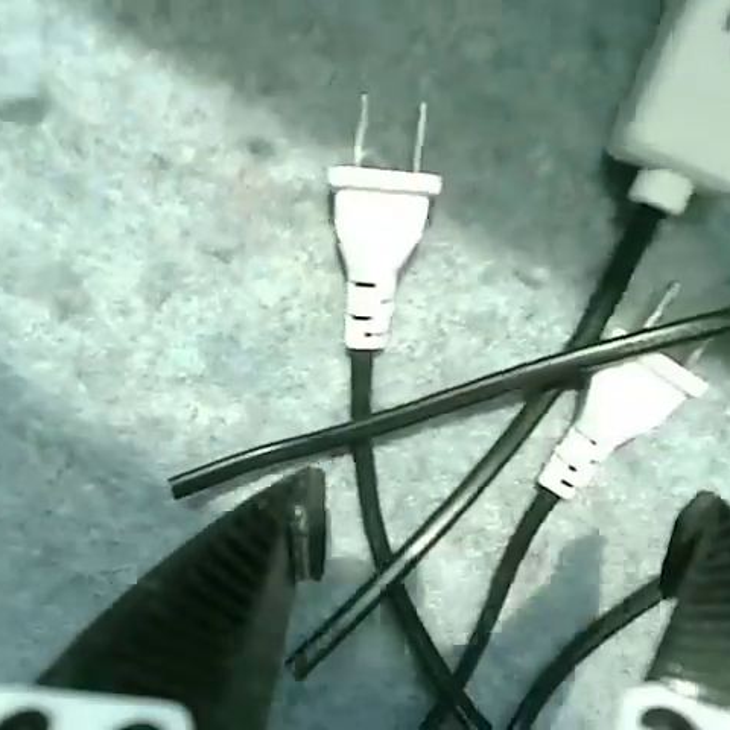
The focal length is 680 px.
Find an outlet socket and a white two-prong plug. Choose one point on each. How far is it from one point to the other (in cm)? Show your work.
Outlet socket: pixel (721, 78), depth ≈ 13.0 cm
White two-prong plug: pixel (379, 228), depth ≈ 15.3 cm
Difference in the image plane ≈ 6.9 cm
Depth difference = 15.3 − 13.0 = 2.3 cm
Straight-line distance = √(difference in the image plane² + depth difference²) = √(6.9² + 2.3²) = 7.3 cm
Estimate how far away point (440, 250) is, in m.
0.155
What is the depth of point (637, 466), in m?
0.161
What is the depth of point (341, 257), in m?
0.155
